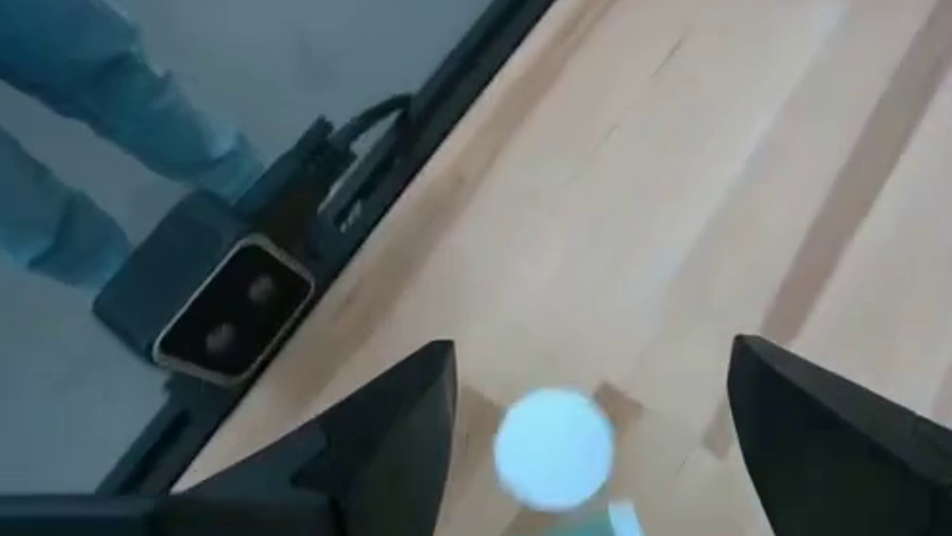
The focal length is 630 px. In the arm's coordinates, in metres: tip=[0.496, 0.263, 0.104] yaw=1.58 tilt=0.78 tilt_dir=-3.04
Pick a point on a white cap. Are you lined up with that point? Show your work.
White cap: at (554, 449)
Going straight down, the gripper lands at: (596, 403)
Gap right in the image: about -0.009 m
Gap up in the image: about -0.010 m
Image right, in the arm's axes = (cos(yaw), sin(yaw)) = (cos(1.58), sin(1.58)) = (-0.009, 1.000)
Image up, in the arm's axes = (-sin(yaw), cos(yaw)) = (-1.000, -0.009)
Move = gap right * image right + gap up * image up = -0.009 * (-0.009, 1.000) + (-0.010) * (-1.000, -0.009) = (0.010, -0.009) m
Goal = tip + move = (0.496, 0.263) + (0.010, -0.009) = (0.506, 0.254) m
Distance to move = sqrt(0.010^2 + (-0.009)^2) = 0.013 m
Lined up (within 0.02 m)? 0.013 < 0.02, so yes
